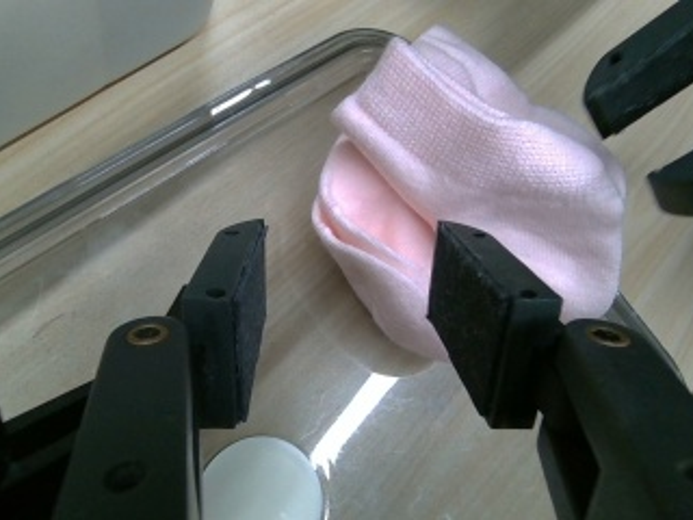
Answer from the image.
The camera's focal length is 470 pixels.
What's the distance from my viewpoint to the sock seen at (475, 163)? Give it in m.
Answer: 0.119 m
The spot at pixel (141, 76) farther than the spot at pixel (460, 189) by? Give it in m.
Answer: 0.027 m
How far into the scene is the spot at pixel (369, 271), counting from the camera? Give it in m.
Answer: 0.132 m
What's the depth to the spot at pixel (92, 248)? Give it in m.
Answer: 0.131 m
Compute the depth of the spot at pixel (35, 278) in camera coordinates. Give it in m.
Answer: 0.124 m
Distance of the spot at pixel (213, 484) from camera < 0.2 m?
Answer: Yes
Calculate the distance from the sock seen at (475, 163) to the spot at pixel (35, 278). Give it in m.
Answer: 0.121 m
